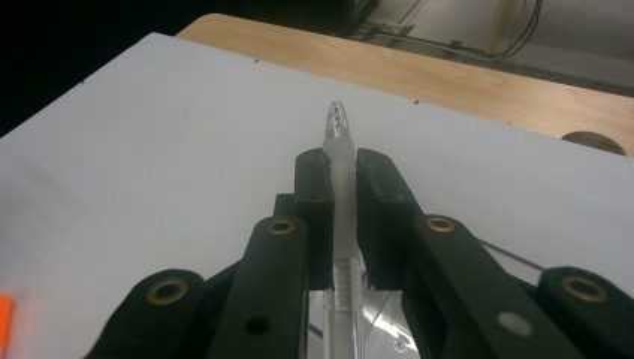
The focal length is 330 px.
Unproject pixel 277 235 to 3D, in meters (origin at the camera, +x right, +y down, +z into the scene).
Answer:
(-0.008, 0.012, 0.071)

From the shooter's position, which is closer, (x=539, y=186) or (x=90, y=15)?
(x=539, y=186)

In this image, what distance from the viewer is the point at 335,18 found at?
4.959ft

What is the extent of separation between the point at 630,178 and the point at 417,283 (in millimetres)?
271

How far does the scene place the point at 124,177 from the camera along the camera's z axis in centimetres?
31.0

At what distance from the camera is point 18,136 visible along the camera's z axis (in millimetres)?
371

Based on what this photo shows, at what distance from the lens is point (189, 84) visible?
0.387 metres

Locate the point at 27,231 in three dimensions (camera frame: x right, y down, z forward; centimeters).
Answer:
(-25.6, 4.6, 28.6)

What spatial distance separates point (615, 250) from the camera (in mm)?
212

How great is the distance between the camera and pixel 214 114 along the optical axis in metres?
0.347

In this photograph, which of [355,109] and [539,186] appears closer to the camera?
[539,186]

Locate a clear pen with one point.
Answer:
(337, 127)

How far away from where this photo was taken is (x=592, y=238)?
0.718 ft

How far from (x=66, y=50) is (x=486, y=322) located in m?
0.812

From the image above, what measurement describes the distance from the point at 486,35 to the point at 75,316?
1.738m

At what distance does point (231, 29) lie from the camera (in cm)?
49.2

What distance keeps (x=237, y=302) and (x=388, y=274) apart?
0.136ft

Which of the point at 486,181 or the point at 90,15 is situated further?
the point at 90,15

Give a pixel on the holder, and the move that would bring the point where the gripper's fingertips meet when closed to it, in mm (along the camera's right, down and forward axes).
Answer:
(377, 329), offset (29, 87, 88)
